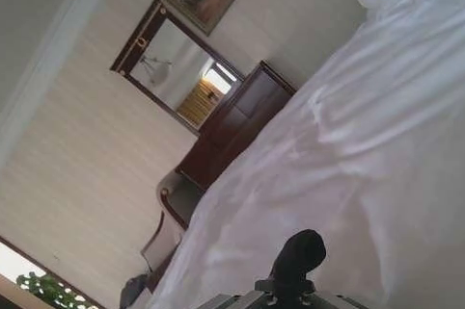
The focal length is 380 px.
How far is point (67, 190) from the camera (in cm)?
387.7
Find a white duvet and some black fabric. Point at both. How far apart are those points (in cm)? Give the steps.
White duvet: at (423, 151), depth ≈ 29.5 cm
Black fabric: at (136, 284), depth ≈ 367.1 cm
Offset in the image plane ≈ 161.5 cm
Depth offset = 367.1 - 29.5 = 337.6 cm
Total distance = sqrt(offset in the image plane^2 + depth offset^2) = sqrt(161.5^2 + 337.6^2) = 374.2 cm
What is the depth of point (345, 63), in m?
0.763
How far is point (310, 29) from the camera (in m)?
3.197
